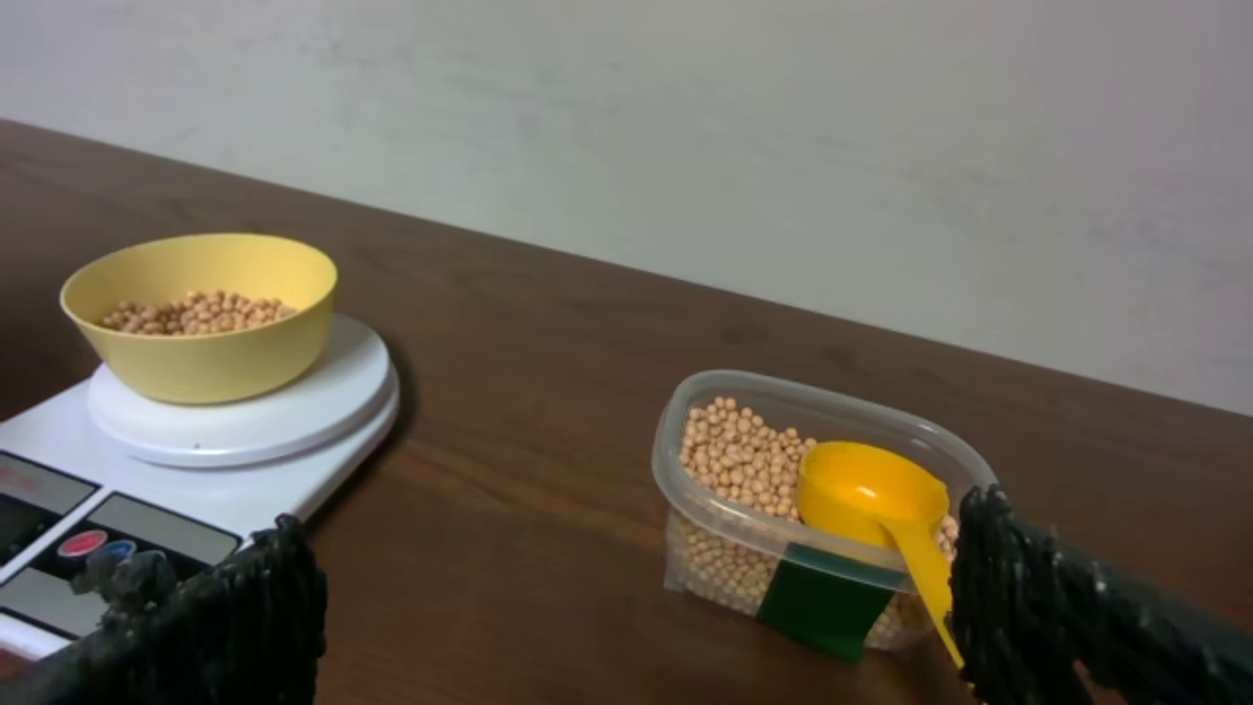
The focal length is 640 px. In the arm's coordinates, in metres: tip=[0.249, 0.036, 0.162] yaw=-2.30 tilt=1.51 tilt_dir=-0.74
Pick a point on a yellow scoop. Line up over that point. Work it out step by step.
Yellow scoop: pixel (872, 500)
Where the gripper would land: below the picture
Offset right in the picture: about 0.124 m
Offset up in the picture: about 0.147 m
Picture right, in the arm's axes = (cos(yaw), sin(yaw)) = (cos(-2.30), sin(-2.30)) = (-0.666, -0.746)
Picture up, in the arm's axes = (-sin(yaw), cos(yaw)) = (0.746, -0.666)
Move = offset right * picture right + offset up * picture up = 0.124 * (-0.666, -0.746) + 0.147 * (0.746, -0.666) = (0.027, -0.190) m
Target = tip + move = (0.249, 0.036) + (0.027, -0.190) = (0.276, -0.154) m
Distance to move = sqrt(0.027^2 + (-0.190)^2) = 0.192 m
Lined up already (within 0.02 m)? 0.192 >= 0.02, so no
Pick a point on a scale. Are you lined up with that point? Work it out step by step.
Scale: pixel (138, 472)
Where the gripper would land: below the picture
Offset right in the picture: about -0.203 m
Offset up in the picture: about 0.159 m
Picture right, in the arm's axes = (cos(yaw), sin(yaw)) = (cos(-2.30), sin(-2.30)) = (-0.666, -0.746)
Picture up, in the arm's axes = (-sin(yaw), cos(yaw)) = (0.746, -0.666)
Move = offset right * picture right + offset up * picture up = -0.203 * (-0.666, -0.746) + 0.159 * (0.746, -0.666) = (0.254, 0.046) m
Target = tip + move = (0.249, 0.036) + (0.254, 0.046) = (0.503, 0.082) m
Distance to move = sqrt(0.254^2 + 0.046^2) = 0.258 m
Lined up (within 0.02 m)? 0.258 >= 0.02, so no
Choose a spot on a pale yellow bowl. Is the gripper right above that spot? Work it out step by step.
Pale yellow bowl: pixel (224, 365)
Where the gripper would land: below the picture
Offset right in the picture: about -0.167 m
Offset up in the picture: about 0.178 m
Picture right, in the arm's axes = (cos(yaw), sin(yaw)) = (cos(-2.30), sin(-2.30)) = (-0.666, -0.746)
Picture up, in the arm's axes = (-sin(yaw), cos(yaw)) = (0.746, -0.666)
Move = offset right * picture right + offset up * picture up = -0.167 * (-0.666, -0.746) + 0.178 * (0.746, -0.666) = (0.244, 0.006) m
Target = tip + move = (0.249, 0.036) + (0.244, 0.006) = (0.493, 0.042) m
Distance to move = sqrt(0.244^2 + 0.006^2) = 0.244 m
Lined up (within 0.02 m)? 0.244 >= 0.02, so no
